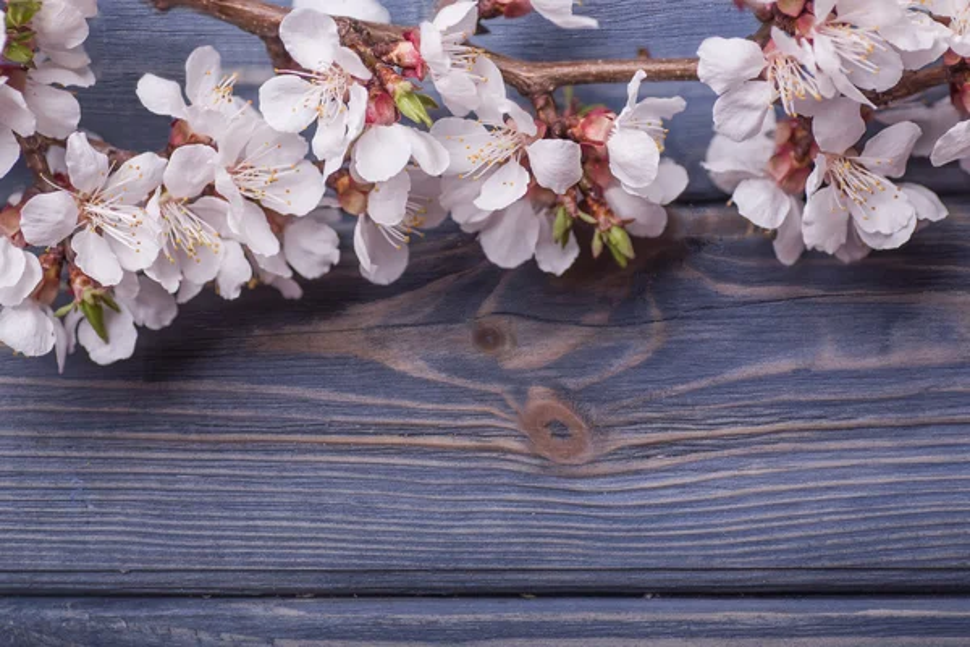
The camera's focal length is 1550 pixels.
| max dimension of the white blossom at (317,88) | 2.9 cm |
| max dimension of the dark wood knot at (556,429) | 1.8 cm |
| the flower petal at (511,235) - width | 1.3 cm |
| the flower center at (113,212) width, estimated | 1.6 cm |
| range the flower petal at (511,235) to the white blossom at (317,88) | 4.9 cm |
